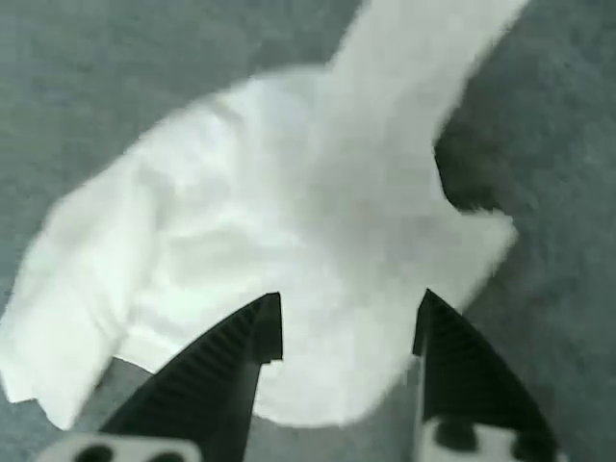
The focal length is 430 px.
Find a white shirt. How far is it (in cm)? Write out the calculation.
Position in the image: (289, 221)
Endpoints: (49, 214), (503, 214)
Size in the image = 503 − 49 = 454 px
Real size ≈ 28.4 cm
Distance from the camera = focal length × real size / size in the image = 430 × 28.4 / 454 = 26.9 cm
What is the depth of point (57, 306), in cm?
28.3
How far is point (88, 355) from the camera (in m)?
0.28
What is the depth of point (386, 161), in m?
0.24
